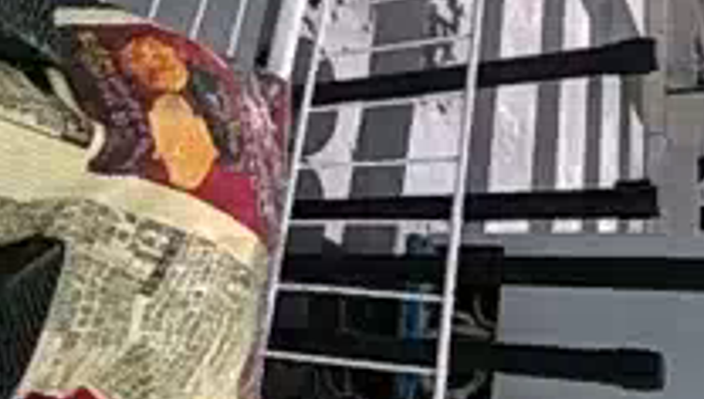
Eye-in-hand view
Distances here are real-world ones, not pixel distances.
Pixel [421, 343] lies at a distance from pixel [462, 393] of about 0.64 metres.
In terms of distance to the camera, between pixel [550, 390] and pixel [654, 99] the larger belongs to pixel [654, 99].
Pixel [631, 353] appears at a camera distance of 1.34 metres.
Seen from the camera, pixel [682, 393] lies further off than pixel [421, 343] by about 0.33 metres.
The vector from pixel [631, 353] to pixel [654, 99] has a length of 5.61 metres.
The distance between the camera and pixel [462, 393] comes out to 2.03 metres.
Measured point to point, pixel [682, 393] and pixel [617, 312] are 0.23 metres apart.
